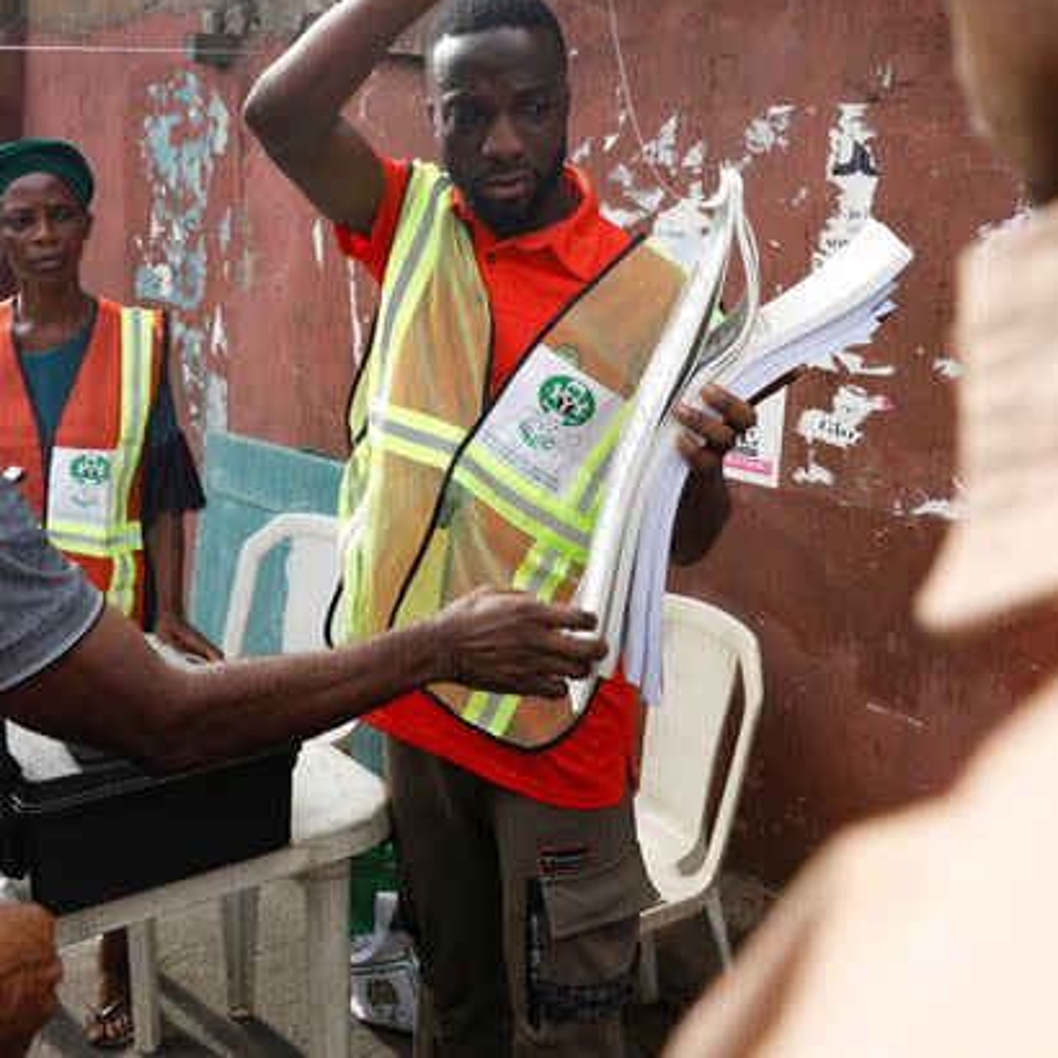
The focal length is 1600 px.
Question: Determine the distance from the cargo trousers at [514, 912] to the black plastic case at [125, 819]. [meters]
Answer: approximately 0.47 metres

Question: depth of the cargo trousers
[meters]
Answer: approximately 1.63 metres

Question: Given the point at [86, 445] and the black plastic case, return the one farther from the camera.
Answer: the point at [86, 445]

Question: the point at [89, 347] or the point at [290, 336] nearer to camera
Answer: the point at [89, 347]

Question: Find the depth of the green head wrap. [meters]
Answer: approximately 2.40 metres

